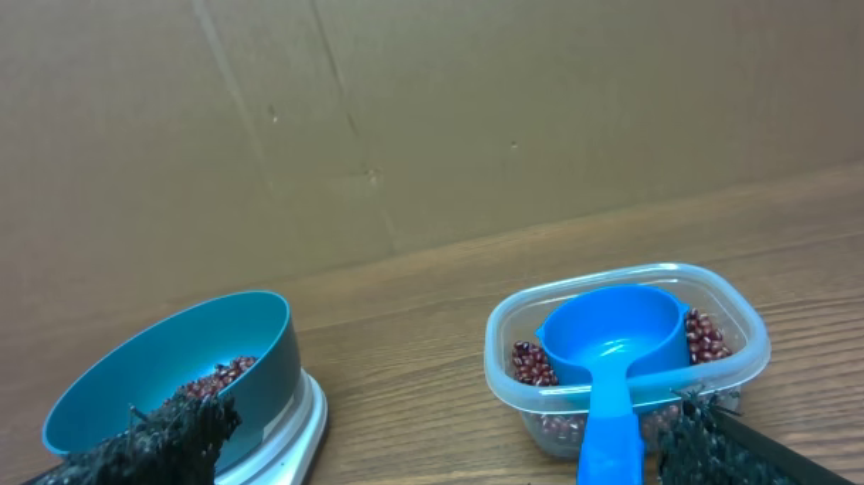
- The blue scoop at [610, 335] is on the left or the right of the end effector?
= right
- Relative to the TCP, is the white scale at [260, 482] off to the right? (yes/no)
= no
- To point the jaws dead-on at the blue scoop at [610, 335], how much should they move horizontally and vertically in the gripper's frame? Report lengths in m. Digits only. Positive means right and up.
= 0.112, -0.117
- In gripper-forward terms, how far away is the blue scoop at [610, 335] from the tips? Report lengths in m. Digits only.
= 0.201
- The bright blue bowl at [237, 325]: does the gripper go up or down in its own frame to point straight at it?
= down
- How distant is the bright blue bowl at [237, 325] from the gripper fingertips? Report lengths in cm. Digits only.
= 36.6
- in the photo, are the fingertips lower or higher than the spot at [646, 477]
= higher
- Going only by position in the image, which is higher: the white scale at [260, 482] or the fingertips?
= the fingertips
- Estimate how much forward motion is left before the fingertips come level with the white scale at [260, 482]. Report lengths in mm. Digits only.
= 143
